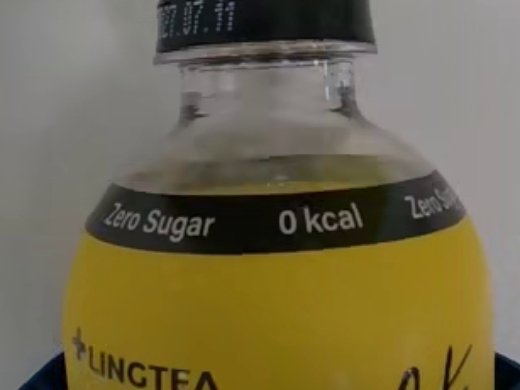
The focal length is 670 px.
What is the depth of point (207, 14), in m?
0.093
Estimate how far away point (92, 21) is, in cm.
13.3
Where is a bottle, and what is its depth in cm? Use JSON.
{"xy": [280, 373], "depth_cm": 7.6}
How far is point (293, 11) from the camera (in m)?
0.092
